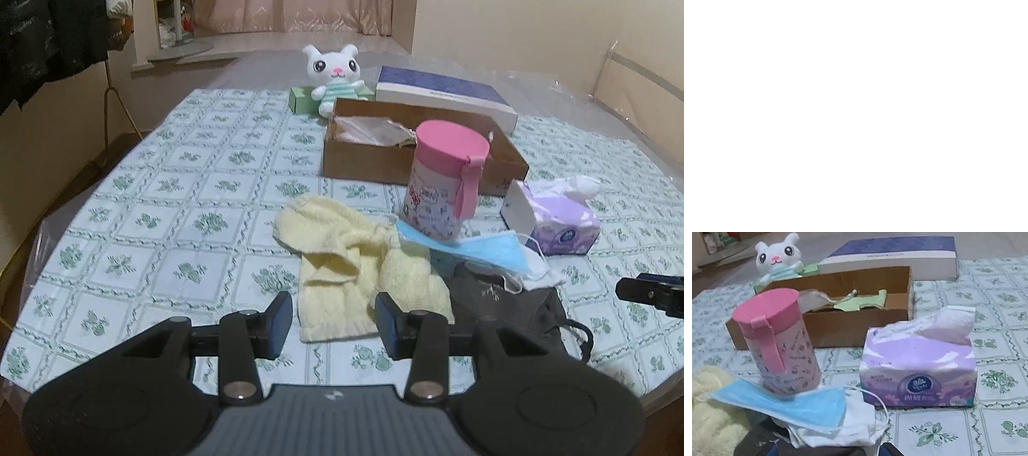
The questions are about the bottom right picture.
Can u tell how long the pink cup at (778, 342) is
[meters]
Looks like 0.15 meters.

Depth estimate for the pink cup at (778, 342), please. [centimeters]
34 centimeters, roughly.

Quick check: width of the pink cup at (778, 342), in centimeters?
8 centimeters wide.

